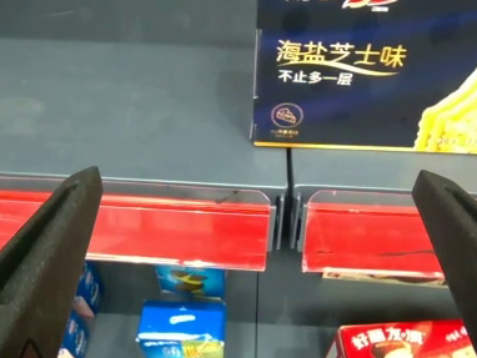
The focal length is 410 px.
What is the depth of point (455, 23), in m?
0.18
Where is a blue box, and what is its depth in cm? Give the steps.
Position in the image: (181, 326)
Opposite edges: (138, 336), (224, 340)
Size in the image = √((224 - 138)² + (340 - 336)²) = 86 px
Actual size ≈ 9.5 cm
Depth = focal length · actual size / size in the image = 410 · 9.5 / 86 = 45.3 cm
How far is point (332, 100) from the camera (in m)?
0.21
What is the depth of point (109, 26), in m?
0.32
